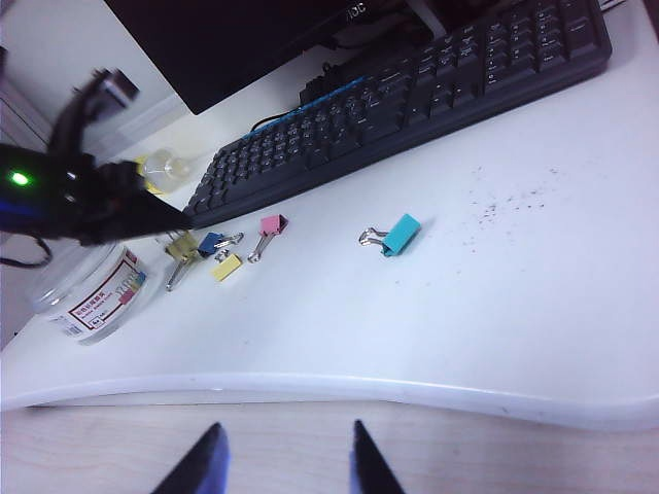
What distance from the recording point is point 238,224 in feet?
1.563

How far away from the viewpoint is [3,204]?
0.303 metres

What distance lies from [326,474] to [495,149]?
231 millimetres

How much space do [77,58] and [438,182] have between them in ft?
2.316

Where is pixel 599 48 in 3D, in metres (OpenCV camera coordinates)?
(0.169, -0.126, 0.301)

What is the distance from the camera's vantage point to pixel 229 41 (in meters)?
0.529

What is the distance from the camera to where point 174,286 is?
1.473 feet

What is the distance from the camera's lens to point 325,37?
0.492 metres

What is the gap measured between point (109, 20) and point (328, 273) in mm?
613

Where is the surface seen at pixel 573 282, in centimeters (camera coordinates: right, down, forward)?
(10.4, 1.6, 20.5)

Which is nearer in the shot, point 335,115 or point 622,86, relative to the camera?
point 622,86

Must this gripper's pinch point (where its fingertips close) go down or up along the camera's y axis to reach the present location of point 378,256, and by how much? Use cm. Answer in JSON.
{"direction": "up", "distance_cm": 3.0}

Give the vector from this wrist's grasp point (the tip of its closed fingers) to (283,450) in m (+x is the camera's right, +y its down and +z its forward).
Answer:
(-0.024, 0.094, 0.206)

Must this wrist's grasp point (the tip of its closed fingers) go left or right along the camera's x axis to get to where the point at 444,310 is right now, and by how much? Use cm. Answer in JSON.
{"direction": "right", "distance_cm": 6.3}

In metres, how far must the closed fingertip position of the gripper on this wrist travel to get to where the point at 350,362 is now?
0.151

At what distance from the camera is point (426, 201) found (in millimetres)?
316

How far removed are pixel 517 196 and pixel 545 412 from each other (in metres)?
0.131

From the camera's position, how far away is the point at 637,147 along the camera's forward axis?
243mm

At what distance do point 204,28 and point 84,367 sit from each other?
0.376 m

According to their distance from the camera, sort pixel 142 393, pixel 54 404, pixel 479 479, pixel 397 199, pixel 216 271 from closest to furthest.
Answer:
pixel 479 479 → pixel 397 199 → pixel 142 393 → pixel 216 271 → pixel 54 404

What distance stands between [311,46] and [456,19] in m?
0.156

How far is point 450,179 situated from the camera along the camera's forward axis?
31.9 cm

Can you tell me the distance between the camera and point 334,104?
48.6cm

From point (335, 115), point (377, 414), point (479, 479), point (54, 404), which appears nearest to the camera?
point (479, 479)

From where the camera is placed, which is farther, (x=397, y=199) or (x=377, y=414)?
(x=397, y=199)

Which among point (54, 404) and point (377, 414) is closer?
point (377, 414)

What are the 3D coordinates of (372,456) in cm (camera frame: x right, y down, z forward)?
(0.7, 3.8, 8.4)
